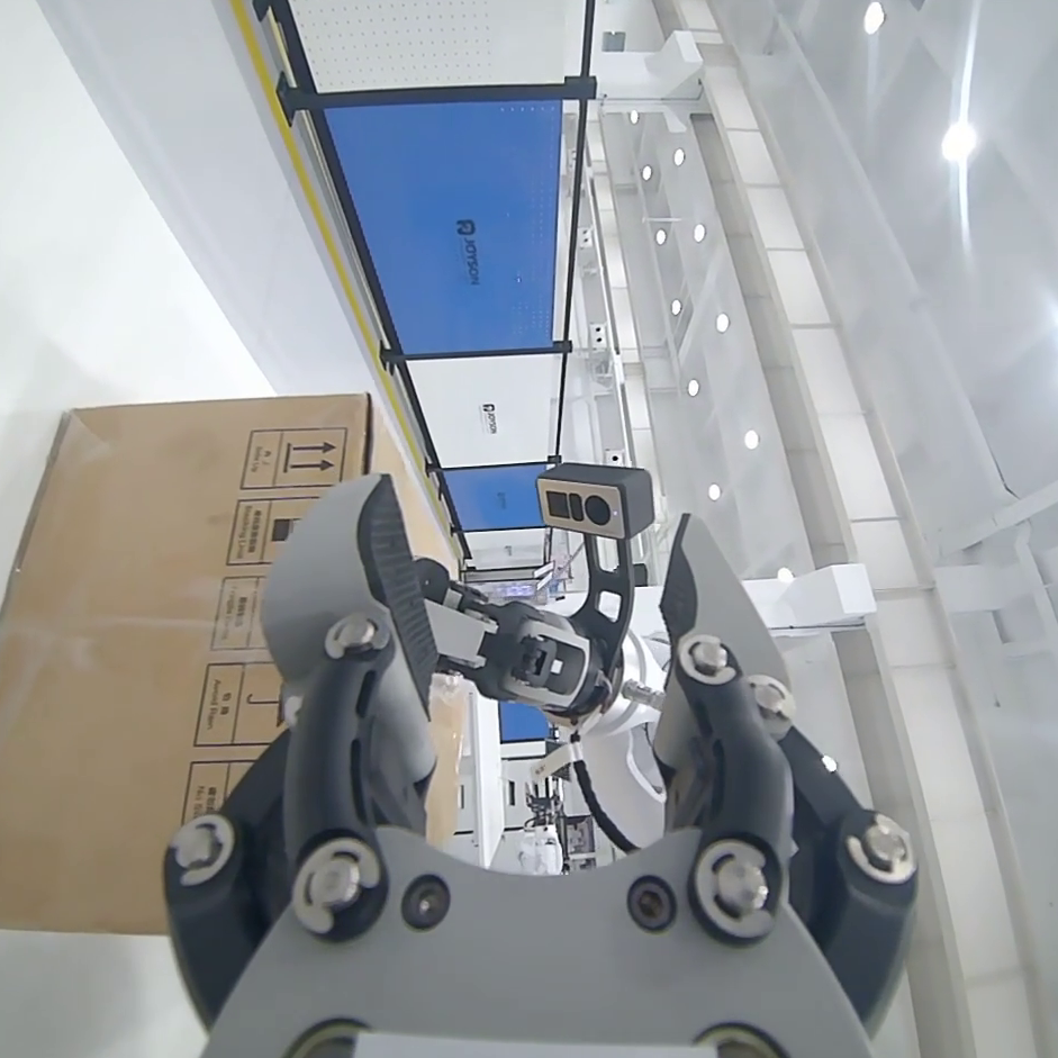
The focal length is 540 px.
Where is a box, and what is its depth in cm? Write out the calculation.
Location: (129, 678)
Edge pixels: (129, 933), (283, 399)
Apparent span = sqrt((283 - 129)**2 + (933 - 399)**2) = 556 px
Actual span ~ 22.7 cm
Distance from the camera = focal length * actual span / apparent span = 540 * 22.7 / 556 = 22.0 cm
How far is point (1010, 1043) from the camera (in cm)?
413.3
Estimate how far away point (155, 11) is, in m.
1.175
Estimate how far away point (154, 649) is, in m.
0.219
